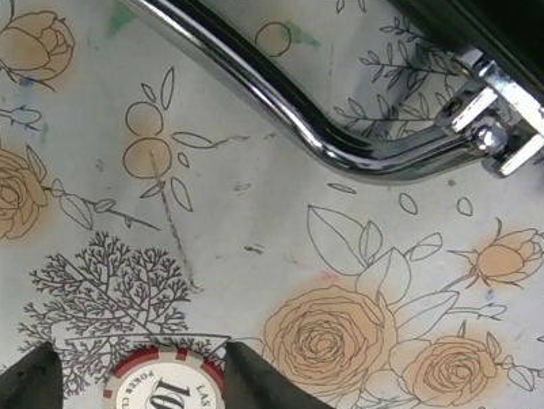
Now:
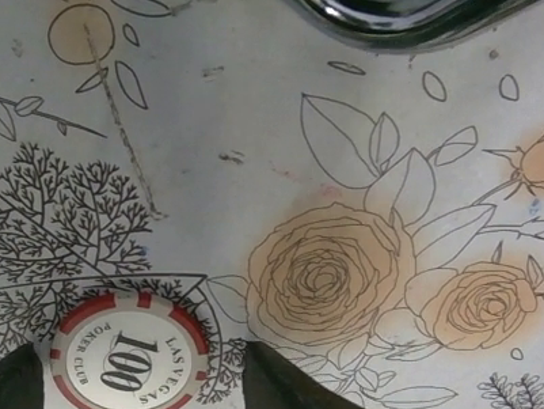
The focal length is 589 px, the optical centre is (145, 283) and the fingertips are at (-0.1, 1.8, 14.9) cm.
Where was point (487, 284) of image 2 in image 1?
[455, 353]
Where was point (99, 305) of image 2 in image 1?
[145, 356]
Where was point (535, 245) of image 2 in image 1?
[492, 324]
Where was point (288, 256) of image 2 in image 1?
[295, 324]
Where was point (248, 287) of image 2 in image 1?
[264, 347]
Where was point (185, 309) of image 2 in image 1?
[213, 362]
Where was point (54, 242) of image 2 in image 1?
[114, 306]
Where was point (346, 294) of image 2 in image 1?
[342, 356]
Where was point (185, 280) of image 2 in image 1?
[214, 340]
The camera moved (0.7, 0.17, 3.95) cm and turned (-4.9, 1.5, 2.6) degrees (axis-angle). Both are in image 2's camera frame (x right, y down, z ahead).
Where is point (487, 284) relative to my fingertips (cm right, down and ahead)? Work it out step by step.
Match in image 1: (455, 353)
Lens distortion: small
With the camera's turn undone = (455, 353) rotated by (4.9, -1.5, -2.6) degrees = (436, 288)
Shift in x = 436 − 487 = -51 px
Pixels from centre = 436 − 145 = 291 px
Depth = (focal length × move right − pixels from centre × move ahead) ÷ shift = (589 × 0.7 − 291 × 3.95) ÷ (-51) = (412.3 − 1149.45) ÷ (-51) = -737.15 ÷ (-51) = 14.5 cm
Right of the camera = (x − centre x) × depth ÷ focal length = (487 − 145) × 14.5 ÷ 589 = 8.4 cm
Down from the camera = (y − centre y) × depth ÷ focal length = (284 − 283) × 14.5 ÷ 589 = 0.0 cm
Offset = (right, down, depth) − fingertips = (8.4, 0.0, 14.5) − (-0.1, 1.8, 14.9) = (8.5, -1.8, -0.4) cm
Between the fingers? no
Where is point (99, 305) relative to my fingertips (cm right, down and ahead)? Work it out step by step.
Match in image 1: (145, 356)
Lens distortion: small
With the camera's turn undone = (145, 356) rotated by (4.9, -1.5, -2.6) degrees = (132, 306)
Shift in x = 132 − 99 = 33 px
Pixels from centre = 132 − 145 = -13 px
Depth = (focal length × move right − pixels from centre × move ahead) ÷ shift = (589 × 0.7 − (-13) × 3.95) ÷ 33 = (412.3 − (-51.35)) ÷ 33 = 463.65 ÷ 33 = 14.0 cm
Right of the camera = (x − centre x) × depth ÷ focal length = (99 − 145) × 14.0 ÷ 589 = -1.1 cm
Down from the camera = (y − centre y) × depth ÷ focal length = (305 − 283) × 14.0 ÷ 589 = 0.5 cm
Offset = (right, down, depth) − fingertips = (-1.1, 0.5, 14.0) − (-0.1, 1.8, 14.9) = (-1.0, -1.3, -0.9) cm
Between the fingers? maybe
